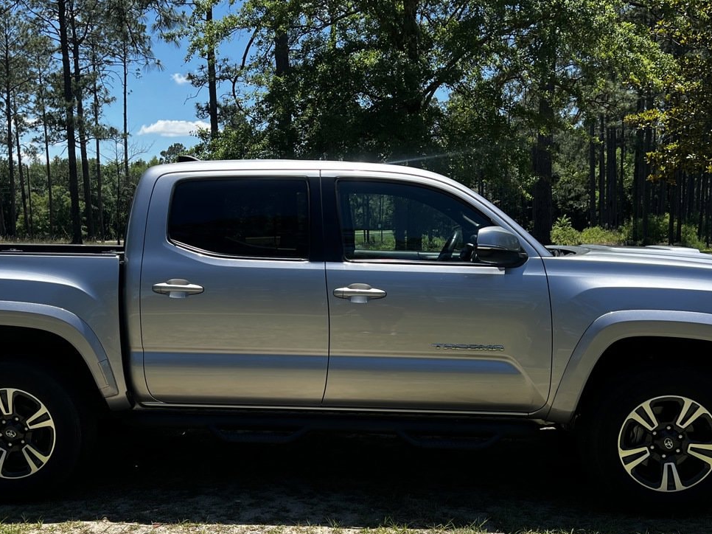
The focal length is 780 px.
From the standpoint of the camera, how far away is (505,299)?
4.47 metres

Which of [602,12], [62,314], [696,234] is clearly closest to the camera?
[62,314]

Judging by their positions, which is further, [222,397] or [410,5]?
[410,5]

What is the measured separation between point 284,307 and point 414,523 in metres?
1.41

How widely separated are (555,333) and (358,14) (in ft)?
41.7

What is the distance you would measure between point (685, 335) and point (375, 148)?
11232 mm

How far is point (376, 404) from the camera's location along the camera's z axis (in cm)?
455

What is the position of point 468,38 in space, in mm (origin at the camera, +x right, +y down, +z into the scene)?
(2034, -4168, 14963)

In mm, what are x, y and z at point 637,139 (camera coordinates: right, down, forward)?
(16821, -7549, 49296)

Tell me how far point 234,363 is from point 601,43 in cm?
1325

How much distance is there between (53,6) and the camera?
29304 mm

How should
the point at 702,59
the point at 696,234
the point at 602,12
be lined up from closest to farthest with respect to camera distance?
1. the point at 602,12
2. the point at 702,59
3. the point at 696,234

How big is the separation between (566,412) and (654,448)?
20.0 inches

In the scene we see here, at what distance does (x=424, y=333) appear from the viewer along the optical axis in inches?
176

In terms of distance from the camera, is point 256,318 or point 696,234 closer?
point 256,318

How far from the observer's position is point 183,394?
14.9 ft

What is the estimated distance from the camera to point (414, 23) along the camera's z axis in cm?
1581

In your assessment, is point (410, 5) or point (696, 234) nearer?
point (410, 5)

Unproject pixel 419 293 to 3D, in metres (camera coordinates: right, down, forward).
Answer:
(0.35, 0.16, 4.47)

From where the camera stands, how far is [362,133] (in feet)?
49.4

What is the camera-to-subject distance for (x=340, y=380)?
14.7 feet

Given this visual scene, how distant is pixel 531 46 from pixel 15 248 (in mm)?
12402

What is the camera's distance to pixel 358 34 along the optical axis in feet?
53.3
